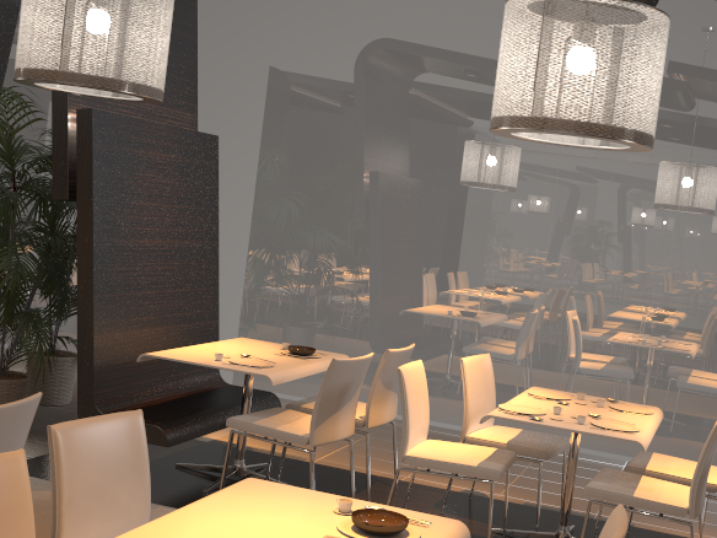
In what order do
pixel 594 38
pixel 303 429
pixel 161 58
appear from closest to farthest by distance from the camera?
pixel 594 38 → pixel 161 58 → pixel 303 429

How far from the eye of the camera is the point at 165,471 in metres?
6.30

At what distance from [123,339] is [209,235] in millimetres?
1149

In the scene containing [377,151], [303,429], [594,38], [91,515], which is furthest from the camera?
[377,151]

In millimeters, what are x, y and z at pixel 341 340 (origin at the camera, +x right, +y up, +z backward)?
(-125, -559, -8489)

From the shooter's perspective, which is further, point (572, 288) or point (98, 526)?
point (572, 288)

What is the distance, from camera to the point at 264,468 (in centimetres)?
660

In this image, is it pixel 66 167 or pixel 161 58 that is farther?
pixel 66 167

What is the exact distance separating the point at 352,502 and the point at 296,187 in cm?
540

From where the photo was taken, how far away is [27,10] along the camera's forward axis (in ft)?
15.1

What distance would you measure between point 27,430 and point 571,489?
9.59 feet

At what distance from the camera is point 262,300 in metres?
8.72

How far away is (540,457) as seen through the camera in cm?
575

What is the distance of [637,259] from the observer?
7.69 m

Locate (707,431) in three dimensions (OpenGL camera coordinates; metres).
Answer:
(2.47, -1.15, -7.55)

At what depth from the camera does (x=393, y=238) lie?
8.33 metres

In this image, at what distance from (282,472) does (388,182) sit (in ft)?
8.79

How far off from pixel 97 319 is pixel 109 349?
0.20 metres

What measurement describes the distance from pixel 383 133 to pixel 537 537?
12.1 ft

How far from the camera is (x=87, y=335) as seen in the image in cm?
578

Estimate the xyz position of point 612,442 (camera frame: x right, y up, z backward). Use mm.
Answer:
(1839, -1260, -7781)

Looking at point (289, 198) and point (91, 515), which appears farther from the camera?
point (289, 198)

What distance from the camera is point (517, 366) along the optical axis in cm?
801
